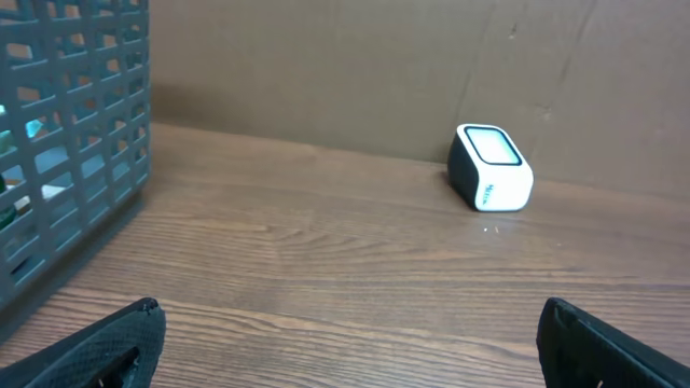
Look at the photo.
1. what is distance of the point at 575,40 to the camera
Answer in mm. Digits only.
522
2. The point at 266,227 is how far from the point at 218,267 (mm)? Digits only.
79
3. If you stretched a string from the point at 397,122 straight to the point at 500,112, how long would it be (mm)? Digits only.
172
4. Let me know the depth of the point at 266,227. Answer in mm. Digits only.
398
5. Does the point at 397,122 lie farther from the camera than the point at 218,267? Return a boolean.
True
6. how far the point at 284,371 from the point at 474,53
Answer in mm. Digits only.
514
